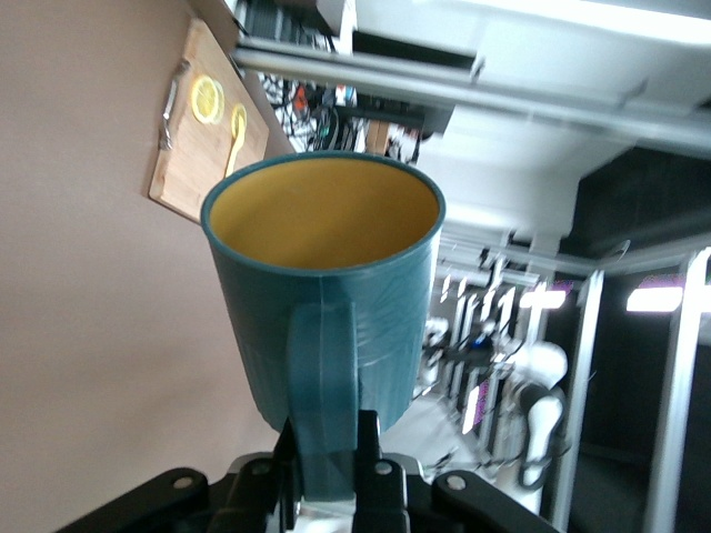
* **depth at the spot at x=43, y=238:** 378 millimetres
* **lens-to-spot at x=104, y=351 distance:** 495 millimetres
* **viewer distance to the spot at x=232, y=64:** 661 millimetres
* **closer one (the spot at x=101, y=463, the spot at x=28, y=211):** the spot at x=28, y=211
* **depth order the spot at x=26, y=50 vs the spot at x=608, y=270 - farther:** the spot at x=608, y=270
